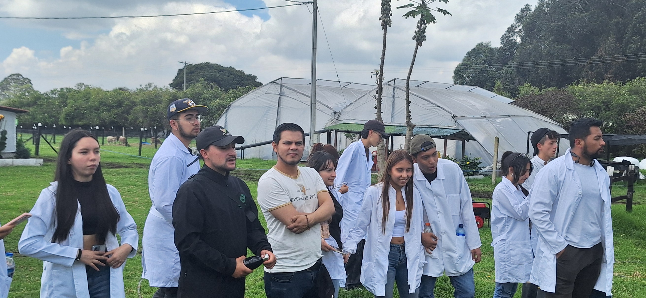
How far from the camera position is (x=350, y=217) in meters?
6.20

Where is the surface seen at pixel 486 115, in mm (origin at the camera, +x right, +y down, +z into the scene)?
(8031, -1658, 27500)

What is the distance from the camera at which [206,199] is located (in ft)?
10.1

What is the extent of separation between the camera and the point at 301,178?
3.70 metres

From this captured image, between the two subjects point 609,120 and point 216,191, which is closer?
point 216,191

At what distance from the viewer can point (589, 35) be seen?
160ft

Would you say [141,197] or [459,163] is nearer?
[141,197]

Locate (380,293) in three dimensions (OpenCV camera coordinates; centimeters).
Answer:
(42, 106, 409)

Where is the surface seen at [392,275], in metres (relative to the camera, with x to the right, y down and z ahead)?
(0.52, 0.95, 4.22)

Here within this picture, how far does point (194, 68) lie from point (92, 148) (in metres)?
71.0

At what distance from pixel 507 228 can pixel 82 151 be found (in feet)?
12.0

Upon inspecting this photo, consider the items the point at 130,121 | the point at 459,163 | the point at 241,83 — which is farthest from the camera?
the point at 241,83

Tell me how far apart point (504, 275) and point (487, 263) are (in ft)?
11.3

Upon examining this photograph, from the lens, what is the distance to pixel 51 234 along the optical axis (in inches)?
120

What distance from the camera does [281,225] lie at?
11.8 feet

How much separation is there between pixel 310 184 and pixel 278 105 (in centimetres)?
2802

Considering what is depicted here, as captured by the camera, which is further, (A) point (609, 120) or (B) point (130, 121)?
(B) point (130, 121)

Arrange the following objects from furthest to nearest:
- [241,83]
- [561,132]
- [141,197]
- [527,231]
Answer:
[241,83] → [561,132] → [141,197] → [527,231]

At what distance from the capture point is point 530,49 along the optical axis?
168ft

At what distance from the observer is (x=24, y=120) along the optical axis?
161 feet

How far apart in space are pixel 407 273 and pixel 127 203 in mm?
10459

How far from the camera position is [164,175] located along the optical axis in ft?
12.6

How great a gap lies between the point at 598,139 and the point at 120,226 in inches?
124
